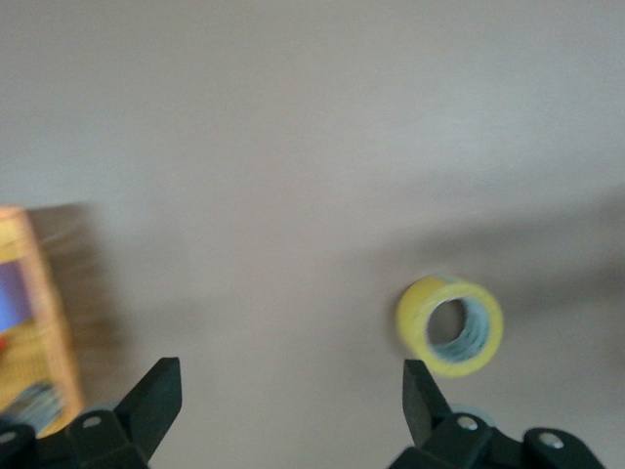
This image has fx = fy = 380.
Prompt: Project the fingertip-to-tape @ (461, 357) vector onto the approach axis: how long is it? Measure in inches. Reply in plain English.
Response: 10.4 inches along the approach axis.

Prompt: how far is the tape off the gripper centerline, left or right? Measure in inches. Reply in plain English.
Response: That's 7.0 inches to the right.

